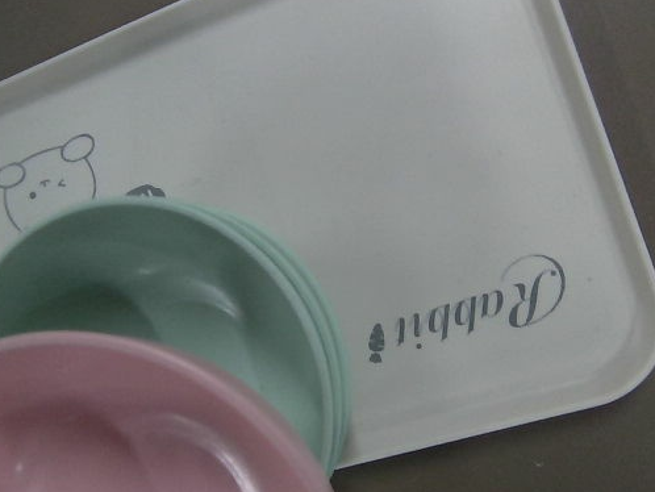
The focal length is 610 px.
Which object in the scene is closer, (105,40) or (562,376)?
(562,376)

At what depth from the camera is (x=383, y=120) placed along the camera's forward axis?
27.0 centimetres

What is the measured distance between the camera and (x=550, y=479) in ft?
0.825

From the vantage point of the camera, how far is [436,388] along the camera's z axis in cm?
25.9

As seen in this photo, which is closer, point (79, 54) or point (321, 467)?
point (321, 467)

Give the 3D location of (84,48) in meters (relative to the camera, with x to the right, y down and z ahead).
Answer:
(-0.119, -0.097, 0.295)

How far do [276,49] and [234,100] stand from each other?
0.099ft

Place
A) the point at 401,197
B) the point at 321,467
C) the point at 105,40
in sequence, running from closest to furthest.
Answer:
the point at 321,467 < the point at 401,197 < the point at 105,40

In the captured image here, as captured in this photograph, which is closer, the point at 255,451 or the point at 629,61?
the point at 255,451

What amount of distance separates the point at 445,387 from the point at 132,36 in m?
0.218

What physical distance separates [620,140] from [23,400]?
24.5cm

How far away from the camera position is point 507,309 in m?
0.255

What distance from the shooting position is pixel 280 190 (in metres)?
0.277

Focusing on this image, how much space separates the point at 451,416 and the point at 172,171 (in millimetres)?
168

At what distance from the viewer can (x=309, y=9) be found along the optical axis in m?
0.278

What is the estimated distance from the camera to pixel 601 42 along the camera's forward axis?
0.841 ft

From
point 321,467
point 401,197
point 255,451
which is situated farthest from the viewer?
point 401,197

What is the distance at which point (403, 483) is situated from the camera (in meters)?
0.263

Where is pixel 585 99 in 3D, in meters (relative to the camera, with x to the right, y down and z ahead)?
(0.104, -0.059, 0.251)

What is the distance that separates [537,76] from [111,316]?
0.692 feet

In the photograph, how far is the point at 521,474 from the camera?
0.254 meters

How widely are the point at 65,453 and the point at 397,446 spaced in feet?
0.431

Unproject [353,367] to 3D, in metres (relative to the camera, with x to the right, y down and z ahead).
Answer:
(0.011, 0.053, 0.266)
